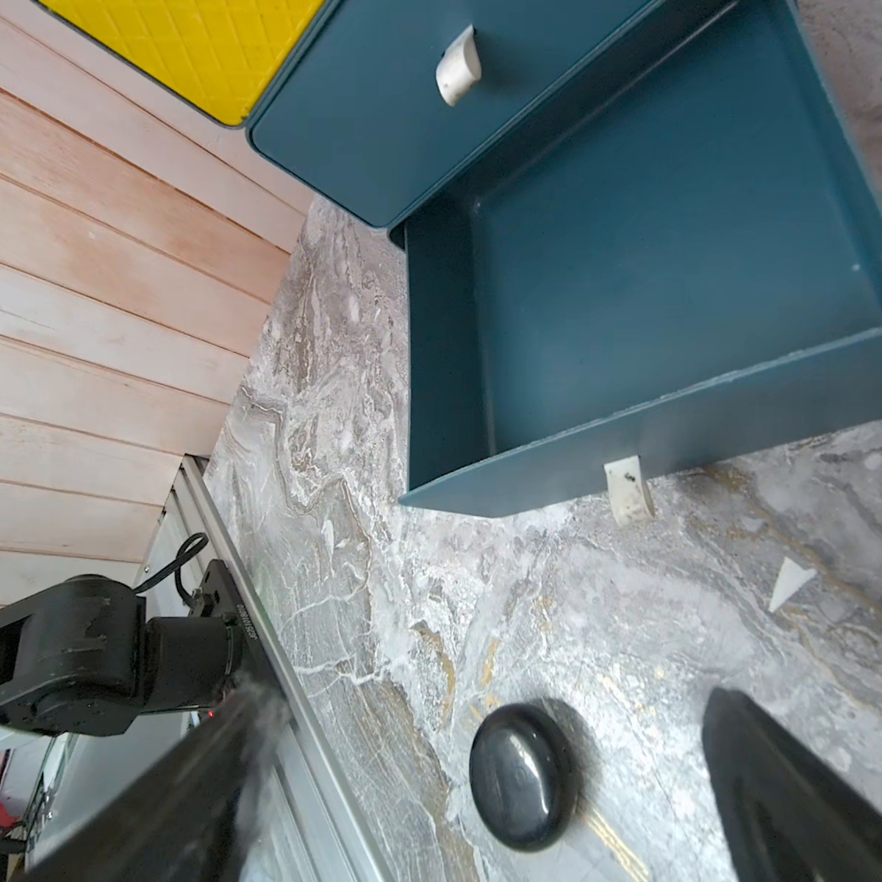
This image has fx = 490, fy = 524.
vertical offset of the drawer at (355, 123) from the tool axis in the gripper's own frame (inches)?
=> up: 4.1 inches
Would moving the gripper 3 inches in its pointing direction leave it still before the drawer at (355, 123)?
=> yes
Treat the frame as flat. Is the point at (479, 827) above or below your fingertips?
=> below
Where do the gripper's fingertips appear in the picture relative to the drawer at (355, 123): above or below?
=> below
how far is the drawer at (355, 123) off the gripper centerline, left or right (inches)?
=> left: 2.3 inches
